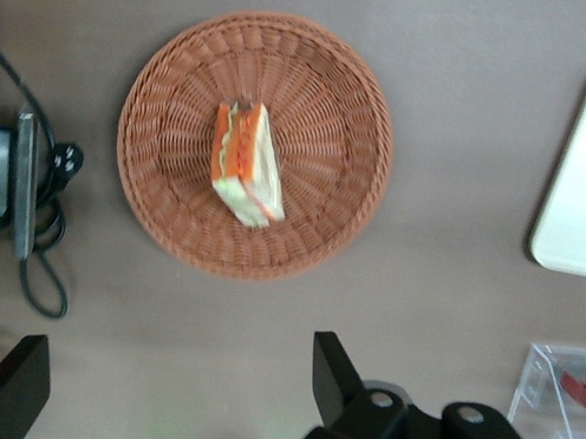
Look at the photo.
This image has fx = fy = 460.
Does the basket fit in 10 cm of space side to side?
Options: No | Yes
No
Measure the straight-line distance from the basket located at (339, 99) to the sandwich located at (247, 163).
Options: 16.2 cm | 34.9 cm | 7.6 cm | 75.0 cm
16.2 cm
